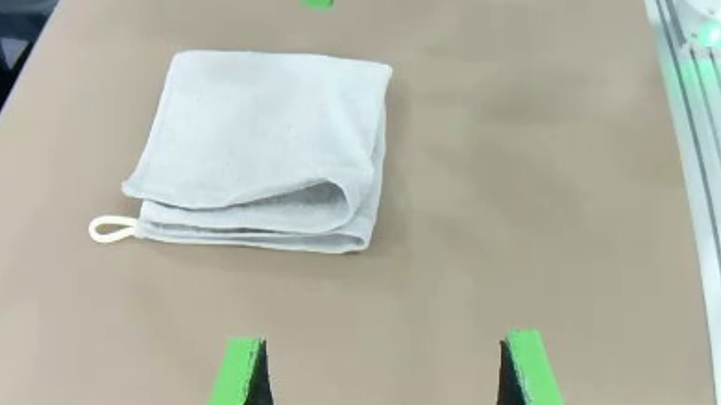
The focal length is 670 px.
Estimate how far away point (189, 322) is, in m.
0.444
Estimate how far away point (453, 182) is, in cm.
51.4
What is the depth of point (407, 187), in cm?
51.0
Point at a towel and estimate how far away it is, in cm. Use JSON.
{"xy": [265, 148], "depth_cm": 52.0}
